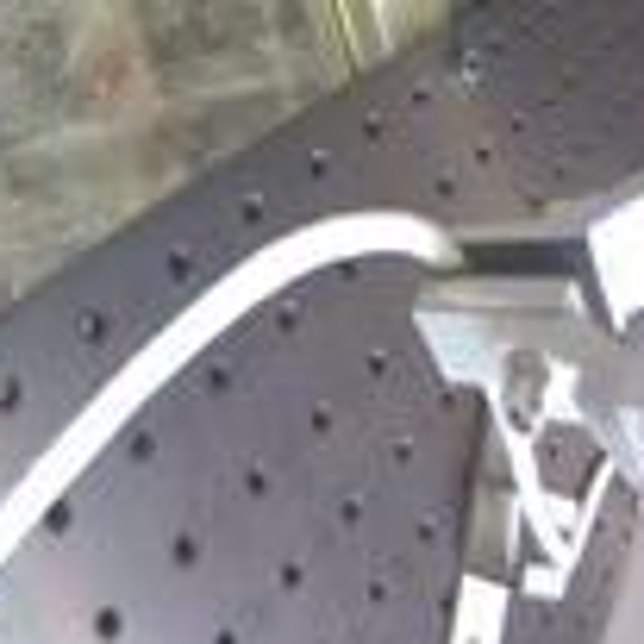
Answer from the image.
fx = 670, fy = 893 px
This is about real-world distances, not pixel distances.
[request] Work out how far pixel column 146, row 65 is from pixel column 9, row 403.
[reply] 17.7 cm
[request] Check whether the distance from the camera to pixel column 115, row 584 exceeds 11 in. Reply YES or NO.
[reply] NO
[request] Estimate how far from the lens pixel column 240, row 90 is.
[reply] 32.0 cm
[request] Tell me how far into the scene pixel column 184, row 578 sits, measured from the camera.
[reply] 16.5 cm
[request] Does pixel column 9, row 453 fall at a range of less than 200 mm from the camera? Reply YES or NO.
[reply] YES
